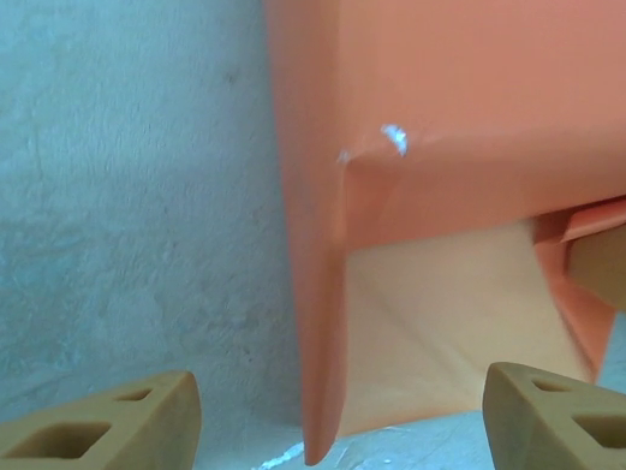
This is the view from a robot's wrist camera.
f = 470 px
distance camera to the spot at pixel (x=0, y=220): 13.4 centimeters
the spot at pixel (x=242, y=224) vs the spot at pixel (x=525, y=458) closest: the spot at pixel (x=525, y=458)
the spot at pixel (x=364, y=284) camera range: 15.5 centimeters
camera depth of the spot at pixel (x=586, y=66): 10.6 centimeters
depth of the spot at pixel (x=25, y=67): 14.1 centimeters
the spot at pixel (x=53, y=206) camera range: 13.7 centimeters
